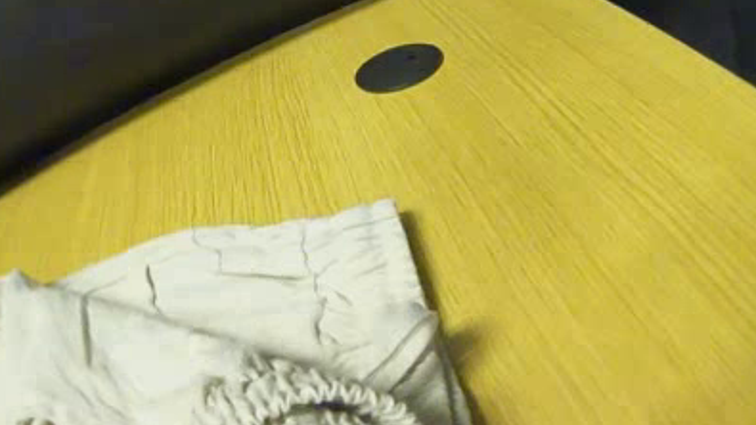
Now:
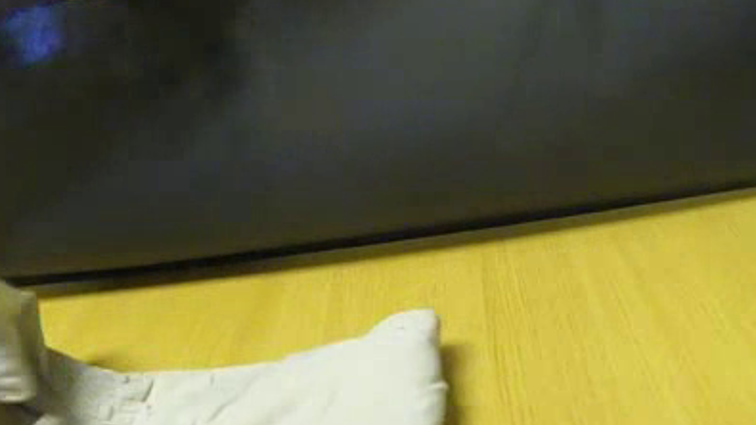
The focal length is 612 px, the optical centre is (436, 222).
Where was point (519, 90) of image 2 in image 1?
out of view
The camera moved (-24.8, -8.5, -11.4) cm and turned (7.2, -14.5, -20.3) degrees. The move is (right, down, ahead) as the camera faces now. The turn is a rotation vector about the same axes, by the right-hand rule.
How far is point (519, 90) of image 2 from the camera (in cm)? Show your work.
In image 1: out of view, so can't triangulate
Depth by eye ≈ 50.4 cm
